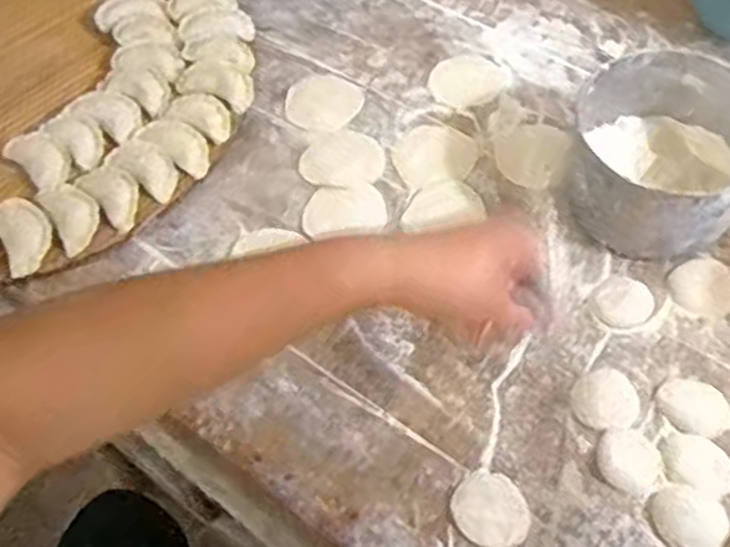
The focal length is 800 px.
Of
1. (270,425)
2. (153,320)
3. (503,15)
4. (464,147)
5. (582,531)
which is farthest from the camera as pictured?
(503,15)

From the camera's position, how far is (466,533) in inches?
20.43

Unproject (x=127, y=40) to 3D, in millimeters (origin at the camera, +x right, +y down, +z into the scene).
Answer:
(-221, -217, 755)

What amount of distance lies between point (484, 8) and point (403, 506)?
1.675 feet

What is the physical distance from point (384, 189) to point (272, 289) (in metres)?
0.304

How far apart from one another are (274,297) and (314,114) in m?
0.370

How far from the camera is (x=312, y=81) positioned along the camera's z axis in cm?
75.5

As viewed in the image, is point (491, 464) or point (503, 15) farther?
point (503, 15)

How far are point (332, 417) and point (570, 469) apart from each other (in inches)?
6.60

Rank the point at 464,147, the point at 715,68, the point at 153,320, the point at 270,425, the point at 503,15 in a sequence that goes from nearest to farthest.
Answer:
the point at 153,320, the point at 270,425, the point at 715,68, the point at 464,147, the point at 503,15

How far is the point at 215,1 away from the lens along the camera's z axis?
0.771m

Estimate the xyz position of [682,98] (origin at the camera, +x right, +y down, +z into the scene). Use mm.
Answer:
(260, -143, 651)

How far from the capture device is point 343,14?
2.623 feet

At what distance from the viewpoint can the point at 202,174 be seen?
684mm

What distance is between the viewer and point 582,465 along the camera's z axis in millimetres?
543

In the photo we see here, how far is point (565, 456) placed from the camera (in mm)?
547

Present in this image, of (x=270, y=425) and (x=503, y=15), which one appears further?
(x=503, y=15)

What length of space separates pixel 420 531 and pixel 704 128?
400mm

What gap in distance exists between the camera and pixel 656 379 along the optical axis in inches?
22.51

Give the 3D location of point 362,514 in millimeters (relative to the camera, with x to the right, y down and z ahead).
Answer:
(-2, 159, 532)

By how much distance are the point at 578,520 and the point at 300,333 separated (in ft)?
0.804

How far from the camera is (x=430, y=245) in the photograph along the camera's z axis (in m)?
0.431

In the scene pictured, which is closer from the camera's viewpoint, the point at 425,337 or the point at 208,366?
the point at 208,366
